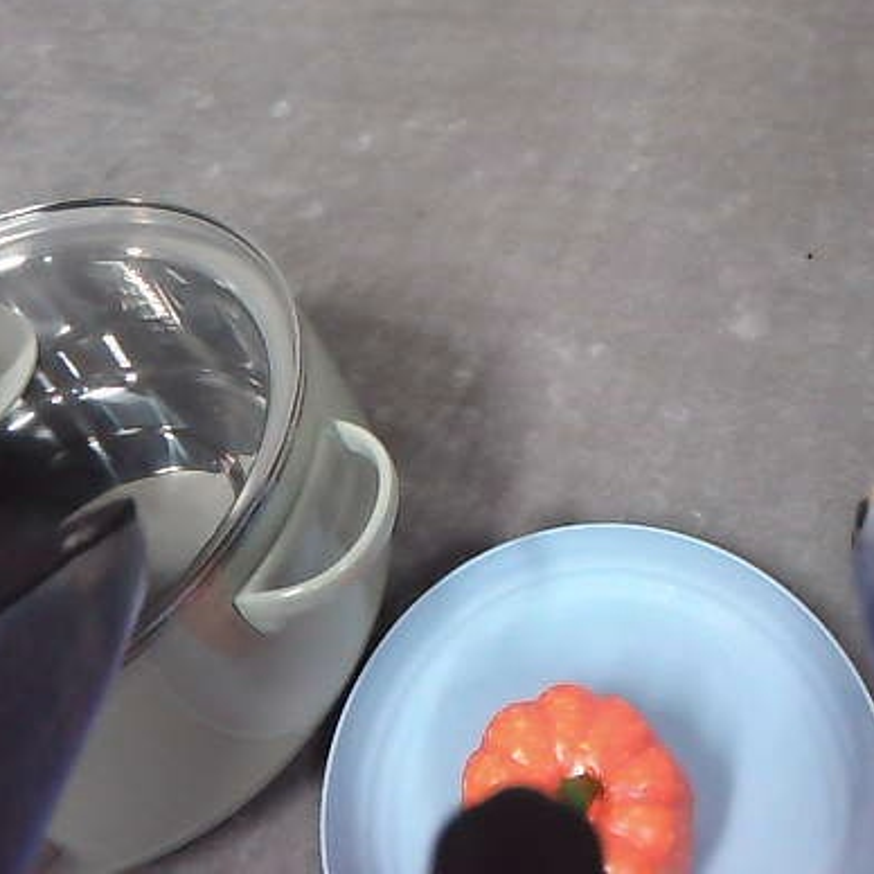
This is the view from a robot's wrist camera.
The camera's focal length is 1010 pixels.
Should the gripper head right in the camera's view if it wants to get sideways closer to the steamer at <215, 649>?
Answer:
No
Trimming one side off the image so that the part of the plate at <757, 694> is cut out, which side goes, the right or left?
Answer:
Right
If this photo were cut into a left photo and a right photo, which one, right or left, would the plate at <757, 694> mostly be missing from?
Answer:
Left
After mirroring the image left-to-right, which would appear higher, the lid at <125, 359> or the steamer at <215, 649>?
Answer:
The lid
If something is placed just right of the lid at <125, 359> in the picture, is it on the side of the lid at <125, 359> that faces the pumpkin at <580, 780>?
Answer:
Yes
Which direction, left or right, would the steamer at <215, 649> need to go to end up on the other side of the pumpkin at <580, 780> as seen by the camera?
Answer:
Right
